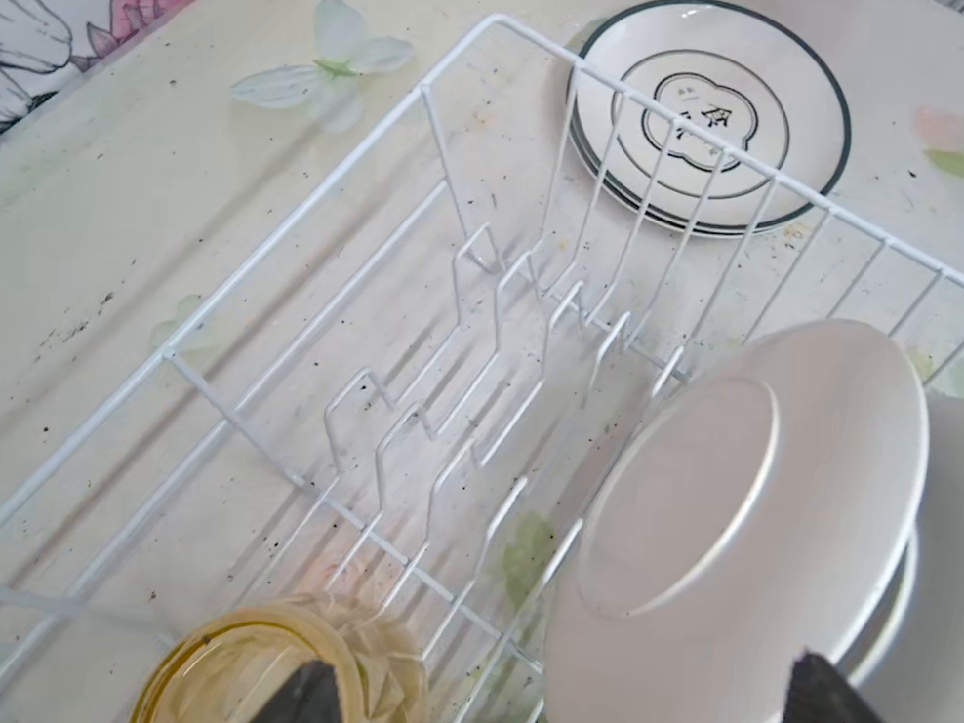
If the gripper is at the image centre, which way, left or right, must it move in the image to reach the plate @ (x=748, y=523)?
right
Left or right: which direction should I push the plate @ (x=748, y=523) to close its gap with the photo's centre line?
left
